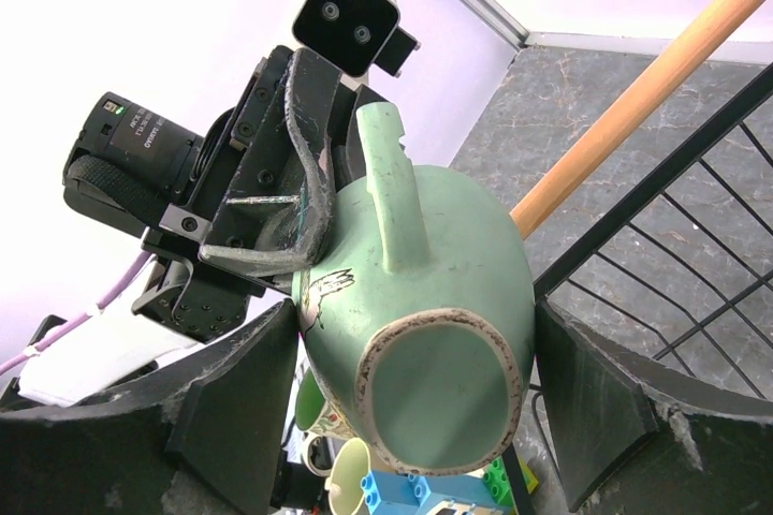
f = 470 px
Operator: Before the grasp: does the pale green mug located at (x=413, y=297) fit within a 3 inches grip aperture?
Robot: Yes.
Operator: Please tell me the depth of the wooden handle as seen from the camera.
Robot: 10.6 inches.
